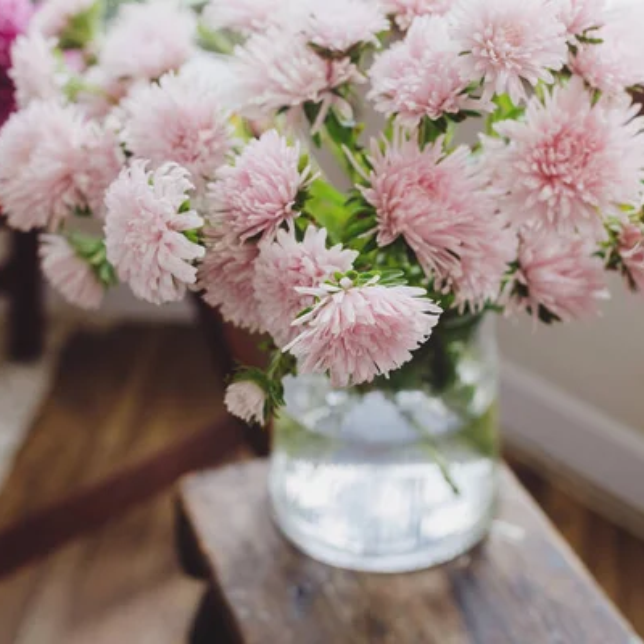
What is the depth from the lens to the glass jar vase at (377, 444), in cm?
82.2
